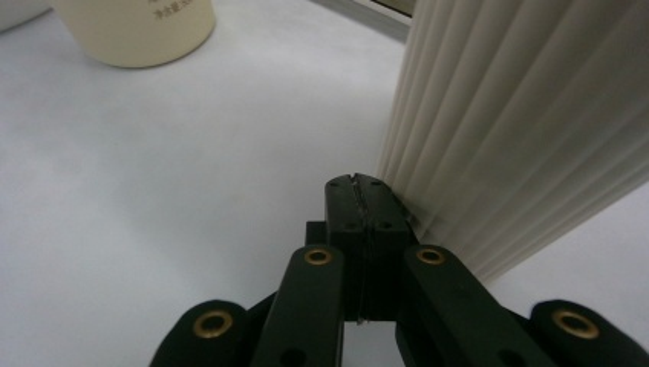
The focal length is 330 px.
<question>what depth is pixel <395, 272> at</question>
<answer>~8.0 centimetres</answer>
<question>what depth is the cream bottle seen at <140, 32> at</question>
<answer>~16.5 centimetres</answer>
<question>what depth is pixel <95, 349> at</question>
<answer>~10.8 centimetres</answer>
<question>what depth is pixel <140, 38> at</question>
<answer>~16.7 centimetres</answer>
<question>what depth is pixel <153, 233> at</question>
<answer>~13.0 centimetres</answer>
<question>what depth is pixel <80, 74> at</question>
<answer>~18.1 centimetres</answer>
